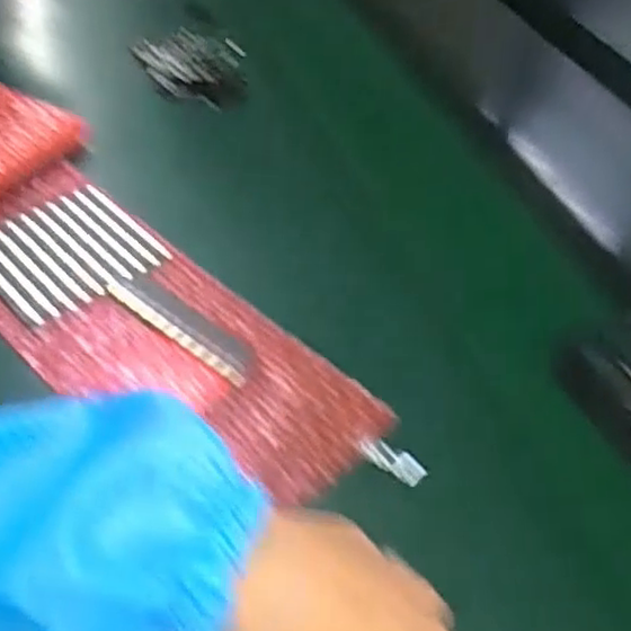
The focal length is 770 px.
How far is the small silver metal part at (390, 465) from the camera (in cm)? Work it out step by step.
Edge pixels: (363, 443), (423, 479)
Actual size ~ 3.3 cm
Size in the image = sqrt((423 - 363)**2 + (479 - 443)**2) = 70 px
Distance from the camera = focal length * actual size / size in the image = 770 * 3.3 / 70 = 36.3 cm
